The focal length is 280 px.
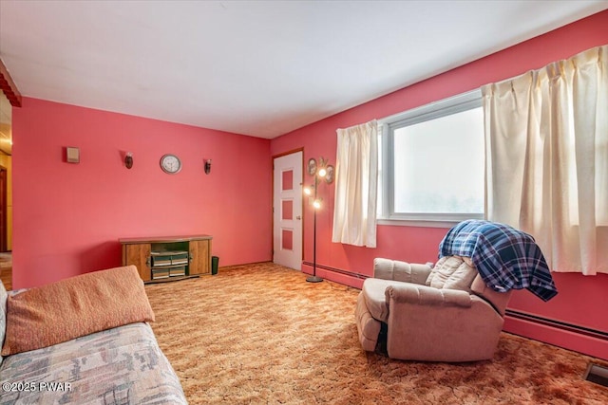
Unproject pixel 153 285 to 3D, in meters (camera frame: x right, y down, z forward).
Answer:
(-2.08, 1.15, 3.91)

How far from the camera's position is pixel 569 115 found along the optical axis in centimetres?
212

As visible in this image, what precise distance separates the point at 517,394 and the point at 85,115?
538 cm

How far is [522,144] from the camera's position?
234 centimetres

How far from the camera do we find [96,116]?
4016 mm

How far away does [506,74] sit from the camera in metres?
2.49

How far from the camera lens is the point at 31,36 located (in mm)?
2324

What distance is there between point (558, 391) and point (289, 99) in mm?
3577

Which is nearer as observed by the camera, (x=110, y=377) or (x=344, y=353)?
(x=110, y=377)

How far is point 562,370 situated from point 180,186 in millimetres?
4882

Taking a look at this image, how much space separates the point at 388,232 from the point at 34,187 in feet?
14.8

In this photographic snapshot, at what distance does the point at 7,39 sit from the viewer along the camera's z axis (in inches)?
93.0

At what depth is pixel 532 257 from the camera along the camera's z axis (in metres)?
1.89

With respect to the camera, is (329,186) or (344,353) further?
(329,186)

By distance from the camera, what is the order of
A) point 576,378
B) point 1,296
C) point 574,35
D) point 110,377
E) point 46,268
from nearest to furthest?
point 110,377 < point 1,296 < point 576,378 < point 574,35 < point 46,268

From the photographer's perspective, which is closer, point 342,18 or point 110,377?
point 110,377

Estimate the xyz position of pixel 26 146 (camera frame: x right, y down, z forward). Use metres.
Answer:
(-3.50, -0.71, 3.57)

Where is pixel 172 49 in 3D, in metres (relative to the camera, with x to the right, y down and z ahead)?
(-1.17, -1.36, 2.52)

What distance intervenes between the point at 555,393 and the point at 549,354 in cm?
55

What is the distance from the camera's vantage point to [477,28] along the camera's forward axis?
222 centimetres

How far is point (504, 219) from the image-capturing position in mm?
2398

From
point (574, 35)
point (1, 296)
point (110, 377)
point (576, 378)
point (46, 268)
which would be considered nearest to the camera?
point (110, 377)

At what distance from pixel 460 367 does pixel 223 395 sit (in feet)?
5.02
